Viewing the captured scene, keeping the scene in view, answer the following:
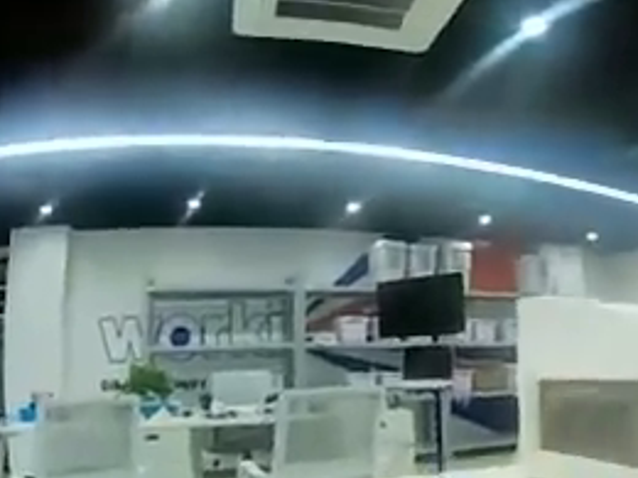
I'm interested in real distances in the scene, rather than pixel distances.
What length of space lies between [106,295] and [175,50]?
2.90 metres

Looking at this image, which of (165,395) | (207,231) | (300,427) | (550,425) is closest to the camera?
(550,425)

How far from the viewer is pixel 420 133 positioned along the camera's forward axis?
384.0 cm

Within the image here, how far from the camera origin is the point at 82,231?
16.614ft

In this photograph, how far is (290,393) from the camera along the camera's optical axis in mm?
1829

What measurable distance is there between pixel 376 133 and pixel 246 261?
7.037 ft

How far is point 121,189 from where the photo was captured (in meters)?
4.74

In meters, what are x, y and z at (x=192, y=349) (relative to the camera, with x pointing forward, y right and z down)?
(4.882, -1.252, 1.001)

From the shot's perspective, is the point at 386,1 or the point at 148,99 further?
the point at 148,99

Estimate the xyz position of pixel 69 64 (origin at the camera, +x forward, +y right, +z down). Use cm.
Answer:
(286.3, -158.9, -115.9)

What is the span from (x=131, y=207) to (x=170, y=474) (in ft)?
10.78

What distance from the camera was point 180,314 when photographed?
16.432 feet

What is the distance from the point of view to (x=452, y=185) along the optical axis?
4785 mm

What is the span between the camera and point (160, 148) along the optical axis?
4.13m

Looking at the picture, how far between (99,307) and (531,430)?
5177 millimetres

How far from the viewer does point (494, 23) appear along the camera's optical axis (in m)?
2.61

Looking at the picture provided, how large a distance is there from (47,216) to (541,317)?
5.33 metres

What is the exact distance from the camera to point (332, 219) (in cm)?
556.5

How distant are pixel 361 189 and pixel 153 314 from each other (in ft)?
7.71

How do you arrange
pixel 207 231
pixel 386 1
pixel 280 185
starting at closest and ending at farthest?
pixel 386 1 → pixel 280 185 → pixel 207 231

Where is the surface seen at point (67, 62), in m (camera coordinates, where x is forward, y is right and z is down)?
(2.830, -1.592, -1.166)

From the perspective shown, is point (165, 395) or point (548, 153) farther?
point (548, 153)

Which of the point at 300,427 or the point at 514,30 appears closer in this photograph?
the point at 300,427
